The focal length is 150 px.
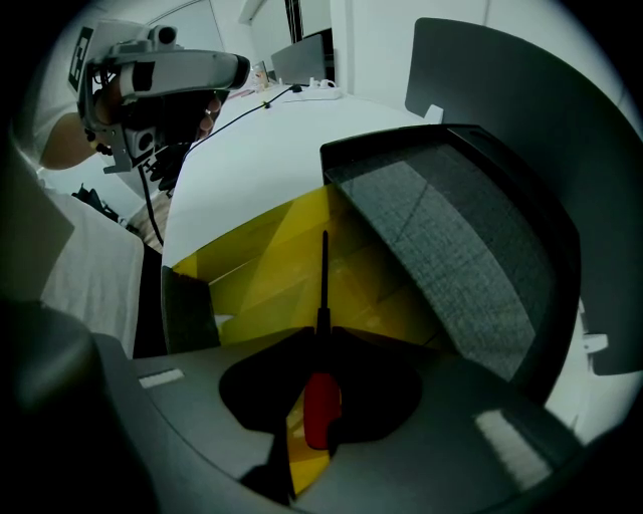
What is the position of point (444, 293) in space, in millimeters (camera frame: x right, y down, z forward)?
(58, 19, 60)

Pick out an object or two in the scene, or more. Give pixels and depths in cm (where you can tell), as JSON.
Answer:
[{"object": "open yellow drawer", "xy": [261, 250], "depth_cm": 13.9}, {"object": "screwdriver", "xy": [323, 403]}]

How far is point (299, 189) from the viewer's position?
0.592 feet

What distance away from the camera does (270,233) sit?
0.416 feet

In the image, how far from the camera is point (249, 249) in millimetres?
129

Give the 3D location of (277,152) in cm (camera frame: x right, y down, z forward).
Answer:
(-7.9, -17.8, 22.9)

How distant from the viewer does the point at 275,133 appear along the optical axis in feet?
0.888

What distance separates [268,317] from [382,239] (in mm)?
109

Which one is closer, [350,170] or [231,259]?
[350,170]

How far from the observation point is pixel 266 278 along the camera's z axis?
0.134 metres

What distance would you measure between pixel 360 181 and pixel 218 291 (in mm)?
161

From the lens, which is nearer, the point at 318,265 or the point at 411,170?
the point at 411,170

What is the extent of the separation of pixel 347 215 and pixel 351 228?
16 millimetres

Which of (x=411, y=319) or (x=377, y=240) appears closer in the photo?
(x=411, y=319)

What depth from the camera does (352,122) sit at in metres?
0.263

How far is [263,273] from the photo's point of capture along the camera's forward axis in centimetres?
13.6

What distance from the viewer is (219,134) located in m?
0.341

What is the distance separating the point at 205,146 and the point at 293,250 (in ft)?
1.537
